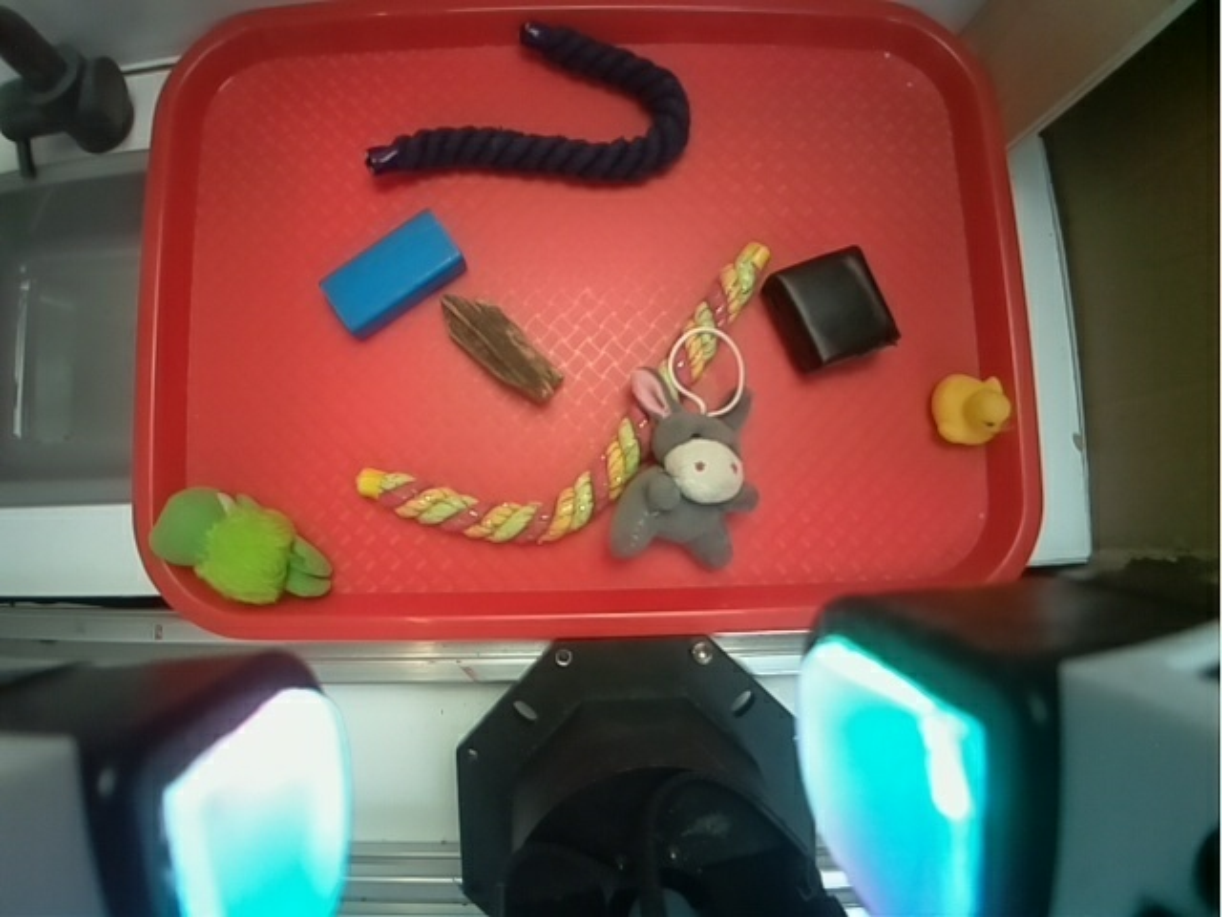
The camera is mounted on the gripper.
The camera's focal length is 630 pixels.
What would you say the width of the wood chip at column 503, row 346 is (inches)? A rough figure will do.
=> 1
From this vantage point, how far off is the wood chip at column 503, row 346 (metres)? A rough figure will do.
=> 0.28
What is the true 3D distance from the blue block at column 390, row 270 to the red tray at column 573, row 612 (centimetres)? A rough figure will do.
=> 17
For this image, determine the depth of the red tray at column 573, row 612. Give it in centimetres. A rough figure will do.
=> 27
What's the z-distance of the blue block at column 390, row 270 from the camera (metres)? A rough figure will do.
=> 0.28
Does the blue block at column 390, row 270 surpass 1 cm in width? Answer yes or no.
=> Yes.
